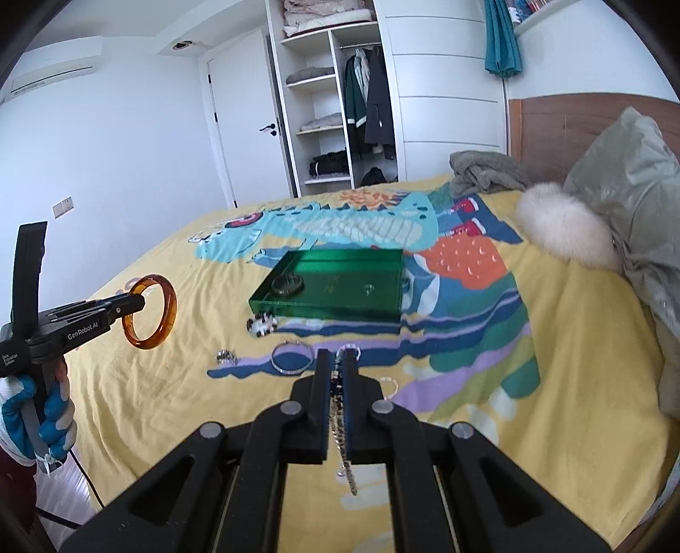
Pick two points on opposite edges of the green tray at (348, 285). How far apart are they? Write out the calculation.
Physical size: about 30.9 cm
Edges: (261, 283), (401, 285)
Size in pixels = sqrt((401 - 261)^2 + (285 - 283)^2) = 140 px
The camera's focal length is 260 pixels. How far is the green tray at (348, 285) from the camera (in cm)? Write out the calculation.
Depth = focal length * physical size / size in pixels = 260 * 30.9 / 140 = 57.4 cm
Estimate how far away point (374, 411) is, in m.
0.076
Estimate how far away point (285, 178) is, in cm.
213.0
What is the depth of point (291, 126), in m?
1.548
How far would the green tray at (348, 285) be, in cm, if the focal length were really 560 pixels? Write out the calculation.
Depth = focal length * physical size / size in pixels = 560 * 30.9 / 140 = 123.6 cm
